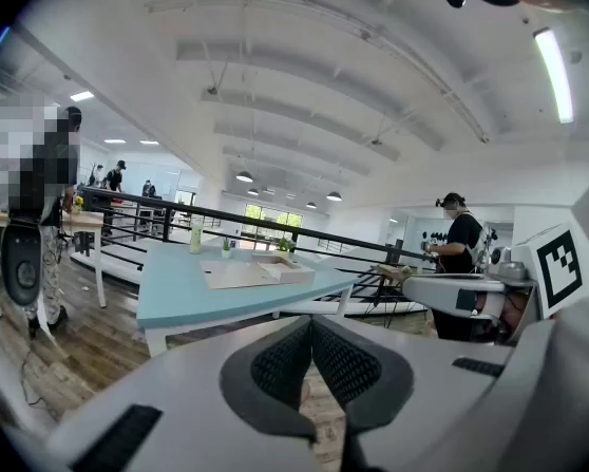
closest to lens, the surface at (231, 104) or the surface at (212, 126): The surface at (231, 104).
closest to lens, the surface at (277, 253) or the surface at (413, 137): The surface at (277, 253).
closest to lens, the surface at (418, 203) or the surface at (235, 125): The surface at (418, 203).
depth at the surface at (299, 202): 7.59 m.
